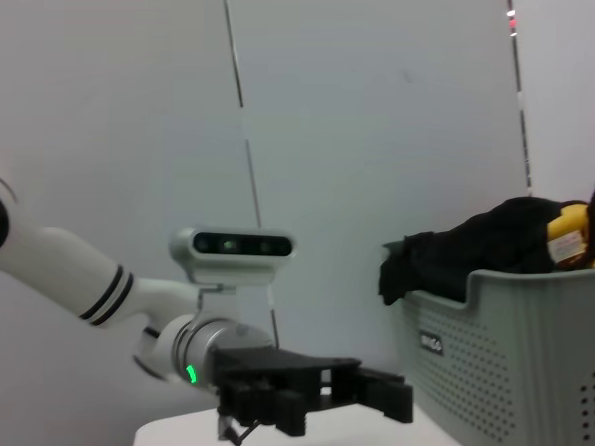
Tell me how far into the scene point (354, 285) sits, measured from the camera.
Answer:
About 35.1 in from the camera.
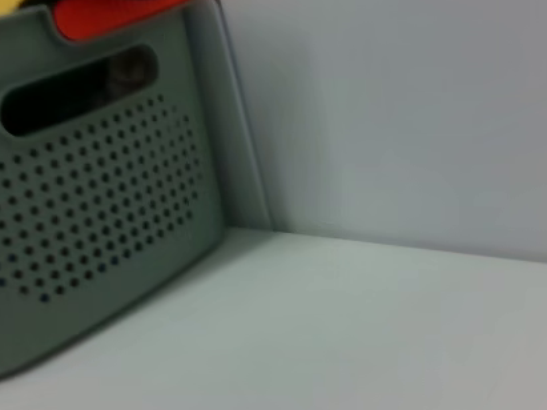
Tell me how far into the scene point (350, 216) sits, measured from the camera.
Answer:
About 22.2 in from the camera.
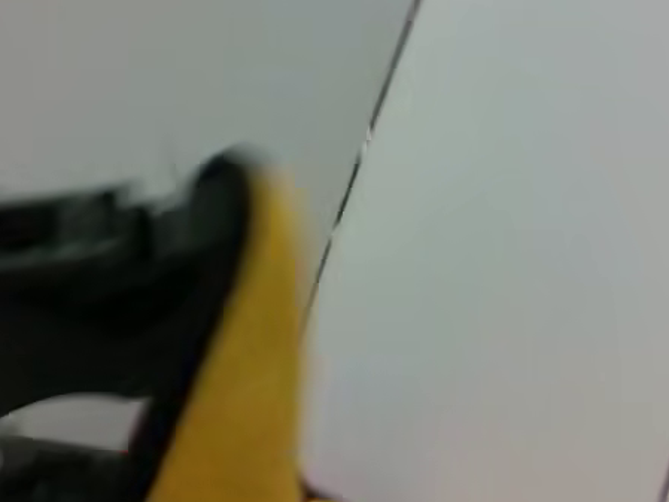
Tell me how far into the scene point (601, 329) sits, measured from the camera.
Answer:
About 22.8 in from the camera.
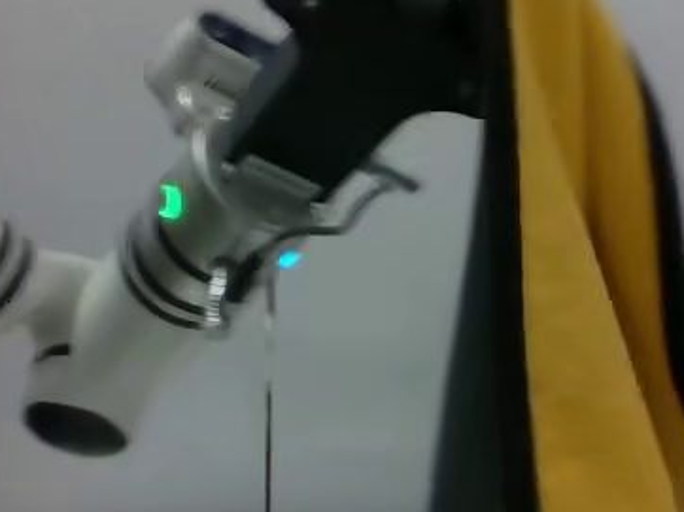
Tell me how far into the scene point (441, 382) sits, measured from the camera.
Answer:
About 34.2 in from the camera.
